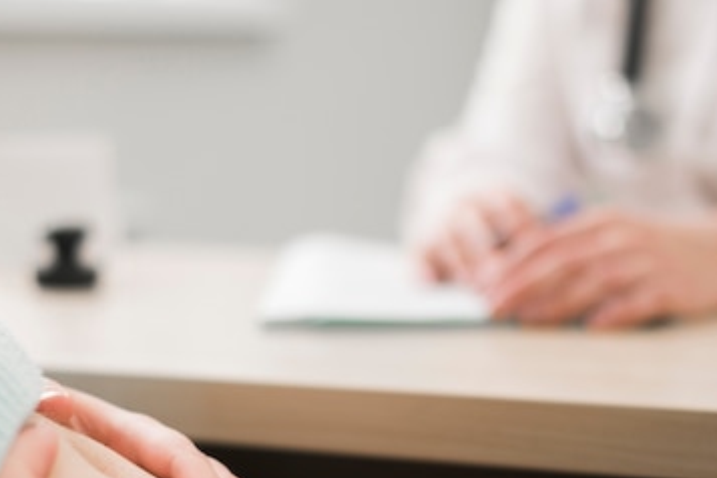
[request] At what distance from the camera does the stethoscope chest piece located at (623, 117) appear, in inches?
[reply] 68.0 in
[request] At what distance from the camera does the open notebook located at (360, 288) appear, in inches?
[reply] 58.9 in
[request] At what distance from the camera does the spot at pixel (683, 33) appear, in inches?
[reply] 69.8 in
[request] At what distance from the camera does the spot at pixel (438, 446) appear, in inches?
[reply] 46.5 in
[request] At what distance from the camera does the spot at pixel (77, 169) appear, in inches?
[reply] 66.8 in
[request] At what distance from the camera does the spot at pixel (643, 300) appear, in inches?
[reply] 54.4 in
